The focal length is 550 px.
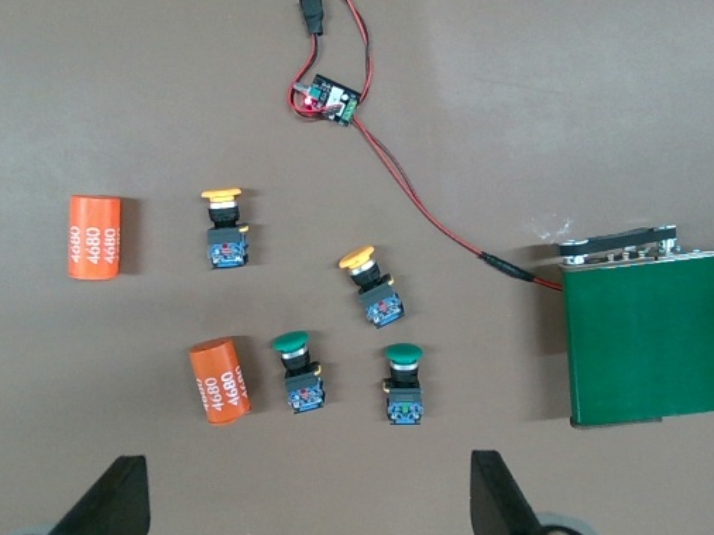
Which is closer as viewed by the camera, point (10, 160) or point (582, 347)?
point (582, 347)

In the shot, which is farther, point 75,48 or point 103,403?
point 103,403

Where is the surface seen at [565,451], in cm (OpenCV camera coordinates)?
(22.6, 19.9, 59.8)

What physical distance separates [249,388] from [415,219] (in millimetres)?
253

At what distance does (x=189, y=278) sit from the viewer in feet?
1.88

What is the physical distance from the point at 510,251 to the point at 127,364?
423 millimetres

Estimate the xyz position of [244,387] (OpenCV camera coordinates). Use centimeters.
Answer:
(-11.6, 12.4, 56.5)

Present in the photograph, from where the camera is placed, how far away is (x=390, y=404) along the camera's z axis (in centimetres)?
56.0

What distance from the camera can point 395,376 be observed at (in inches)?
21.96

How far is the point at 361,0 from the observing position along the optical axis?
1.738ft

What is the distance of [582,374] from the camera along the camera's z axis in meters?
0.52

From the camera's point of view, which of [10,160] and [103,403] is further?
[103,403]

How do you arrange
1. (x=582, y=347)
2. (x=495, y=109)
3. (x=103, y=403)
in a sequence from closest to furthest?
1. (x=582, y=347)
2. (x=495, y=109)
3. (x=103, y=403)

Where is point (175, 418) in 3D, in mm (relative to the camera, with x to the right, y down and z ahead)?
(-198, 165, 594)

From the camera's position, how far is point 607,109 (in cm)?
54.5

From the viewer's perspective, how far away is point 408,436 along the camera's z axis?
1.956 feet

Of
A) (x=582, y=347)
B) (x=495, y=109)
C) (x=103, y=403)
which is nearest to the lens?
(x=582, y=347)

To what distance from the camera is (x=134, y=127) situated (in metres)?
0.55

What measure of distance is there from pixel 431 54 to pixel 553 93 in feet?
0.42

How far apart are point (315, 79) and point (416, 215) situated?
16.8cm

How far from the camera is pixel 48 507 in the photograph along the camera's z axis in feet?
2.00

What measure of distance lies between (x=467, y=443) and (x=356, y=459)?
12.2cm

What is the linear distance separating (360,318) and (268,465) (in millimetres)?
194
